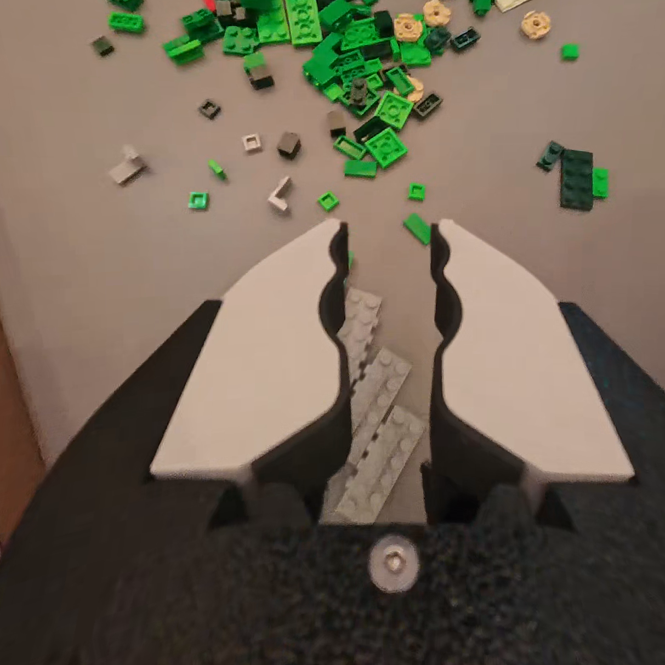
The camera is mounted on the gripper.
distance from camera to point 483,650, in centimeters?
4.8
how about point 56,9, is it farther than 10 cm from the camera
Yep
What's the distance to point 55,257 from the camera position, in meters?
0.217
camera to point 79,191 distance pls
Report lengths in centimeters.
21.9
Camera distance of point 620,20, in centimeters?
21.3
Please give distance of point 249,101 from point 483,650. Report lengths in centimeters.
23.6
